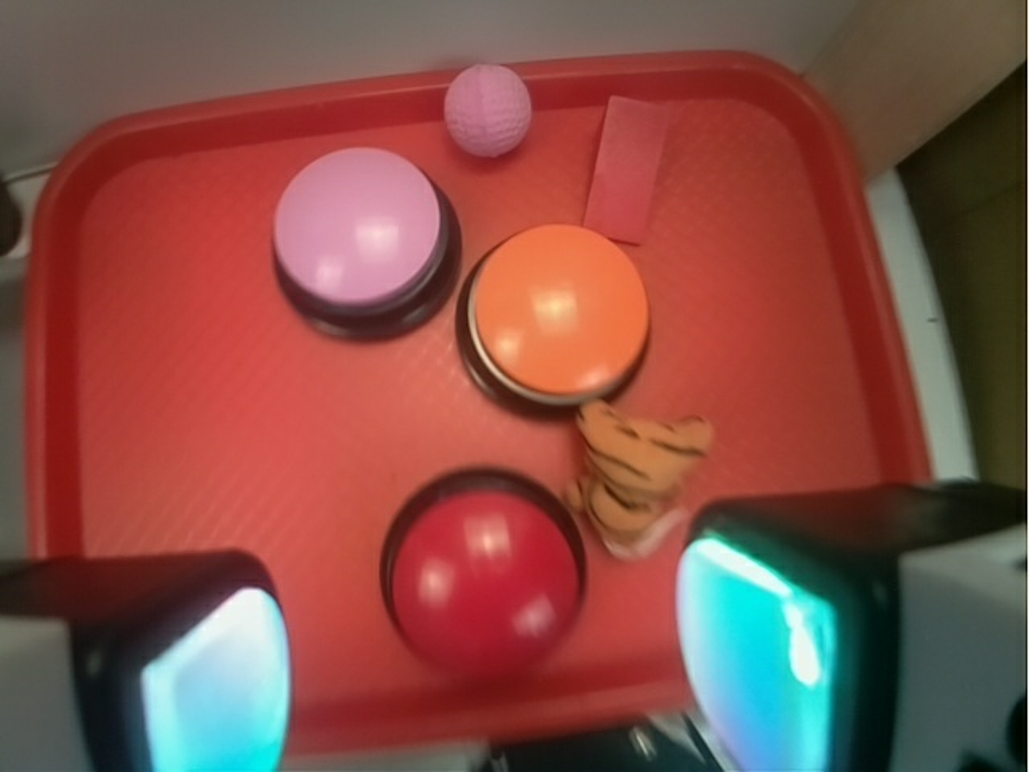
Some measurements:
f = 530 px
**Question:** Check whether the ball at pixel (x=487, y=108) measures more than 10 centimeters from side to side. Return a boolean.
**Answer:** False

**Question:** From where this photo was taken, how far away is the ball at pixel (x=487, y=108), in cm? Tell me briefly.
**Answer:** Depth: 23.7 centimeters.

